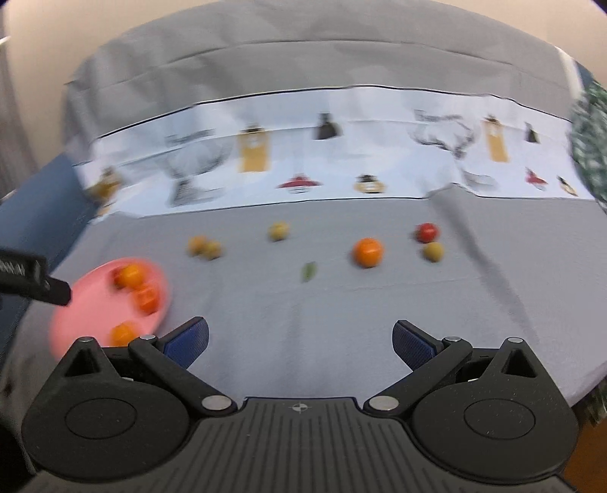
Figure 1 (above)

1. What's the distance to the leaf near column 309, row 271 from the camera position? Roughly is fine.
The distance from the camera to the leaf near column 309, row 271 is 379 mm.
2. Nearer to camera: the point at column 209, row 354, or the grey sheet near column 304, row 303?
Between the point at column 209, row 354 and the grey sheet near column 304, row 303, the one that comes first in depth is the point at column 209, row 354.
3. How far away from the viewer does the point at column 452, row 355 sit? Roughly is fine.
The camera sees the point at column 452, row 355 at a depth of 76 mm.
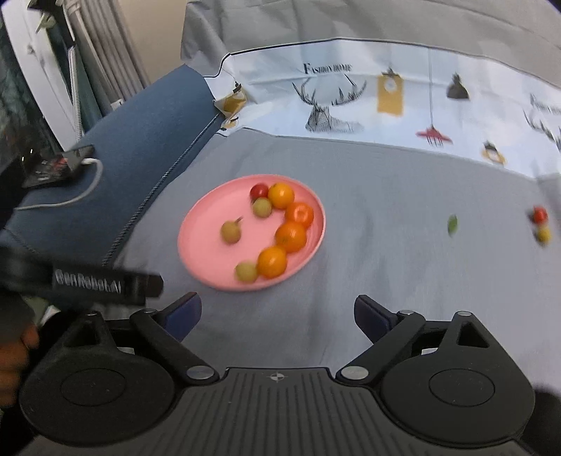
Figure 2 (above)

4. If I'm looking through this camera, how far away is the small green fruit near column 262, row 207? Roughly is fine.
The distance from the camera to the small green fruit near column 262, row 207 is 369 mm.
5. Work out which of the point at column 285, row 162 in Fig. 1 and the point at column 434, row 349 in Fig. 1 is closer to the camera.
Comparing the point at column 285, row 162 in Fig. 1 and the point at column 434, row 349 in Fig. 1, the smaller distance from the camera belongs to the point at column 434, row 349 in Fig. 1.
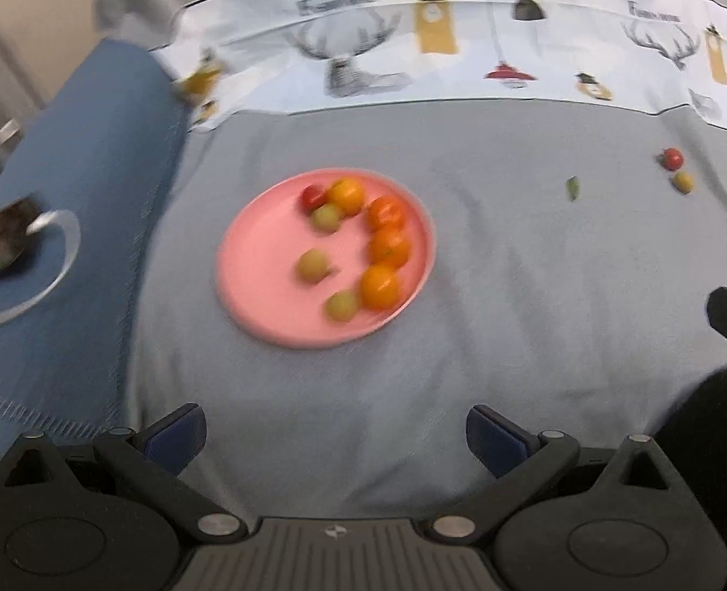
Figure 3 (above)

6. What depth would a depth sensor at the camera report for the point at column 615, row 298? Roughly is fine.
The point at column 615, row 298 is at a depth of 330 mm.
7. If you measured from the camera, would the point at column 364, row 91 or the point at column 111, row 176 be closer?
Between the point at column 364, row 91 and the point at column 111, row 176, the one that comes first in depth is the point at column 111, row 176.
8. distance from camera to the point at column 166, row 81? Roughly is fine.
The distance from the camera to the point at column 166, row 81 is 469 mm.
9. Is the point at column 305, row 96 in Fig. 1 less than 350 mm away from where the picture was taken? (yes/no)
no
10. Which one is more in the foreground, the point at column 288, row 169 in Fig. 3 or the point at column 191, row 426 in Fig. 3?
Of the point at column 288, row 169 in Fig. 3 and the point at column 191, row 426 in Fig. 3, the lower depth value goes to the point at column 191, row 426 in Fig. 3.
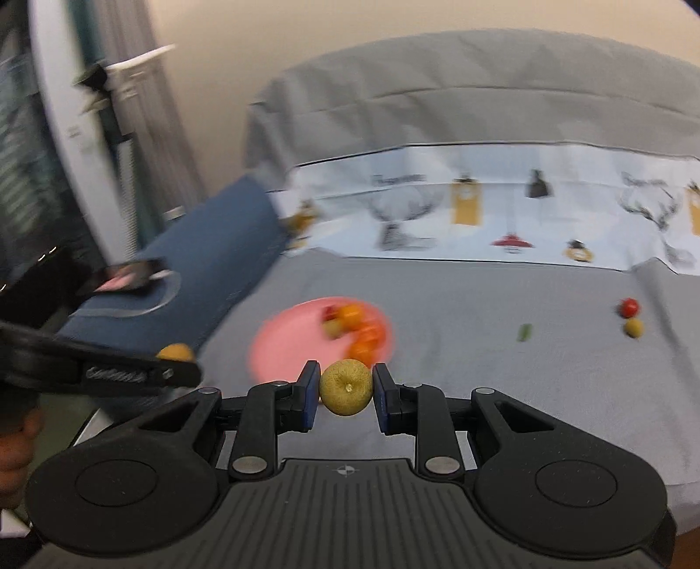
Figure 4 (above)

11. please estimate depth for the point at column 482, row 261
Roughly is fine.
From where the picture was taken, the point at column 482, row 261 is about 558 mm away.
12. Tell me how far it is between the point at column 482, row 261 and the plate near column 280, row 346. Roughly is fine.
distance from the point at column 482, row 261 to the plate near column 280, row 346 is roughly 378 mm
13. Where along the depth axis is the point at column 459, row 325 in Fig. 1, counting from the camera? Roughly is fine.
From the lens, the point at column 459, row 325 in Fig. 1 is about 288 mm away.
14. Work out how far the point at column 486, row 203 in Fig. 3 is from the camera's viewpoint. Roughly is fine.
The point at column 486, row 203 in Fig. 3 sits 401 mm from the camera.
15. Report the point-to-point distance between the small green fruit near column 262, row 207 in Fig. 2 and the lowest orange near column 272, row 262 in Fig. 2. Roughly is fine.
The direct distance between the small green fruit near column 262, row 207 in Fig. 2 and the lowest orange near column 272, row 262 in Fig. 2 works out to 101 mm.
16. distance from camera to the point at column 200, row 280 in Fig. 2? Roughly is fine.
The point at column 200, row 280 in Fig. 2 has a depth from the camera of 325 mm.
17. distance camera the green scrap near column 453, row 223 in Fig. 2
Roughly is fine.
The green scrap near column 453, row 223 in Fig. 2 is at a depth of 316 mm.
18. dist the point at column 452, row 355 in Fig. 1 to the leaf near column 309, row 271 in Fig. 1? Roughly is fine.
The vector from the point at column 452, row 355 in Fig. 1 to the leaf near column 309, row 271 in Fig. 1 has a length of 305 mm.
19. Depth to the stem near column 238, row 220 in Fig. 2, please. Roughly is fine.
The z-distance from the camera to the stem near column 238, row 220 in Fig. 2 is 379 mm.
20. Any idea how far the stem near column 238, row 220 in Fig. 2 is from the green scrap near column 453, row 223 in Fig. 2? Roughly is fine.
The straight-line distance between the stem near column 238, row 220 in Fig. 2 and the green scrap near column 453, row 223 in Fig. 2 is 314 mm.
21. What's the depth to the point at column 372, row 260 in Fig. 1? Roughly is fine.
Measured from the camera, the point at column 372, row 260 in Fig. 1 is 366 mm away.
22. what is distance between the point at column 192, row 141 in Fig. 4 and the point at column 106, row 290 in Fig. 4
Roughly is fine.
The distance from the point at column 192, row 141 in Fig. 4 to the point at column 106, row 290 in Fig. 4 is 871 mm.
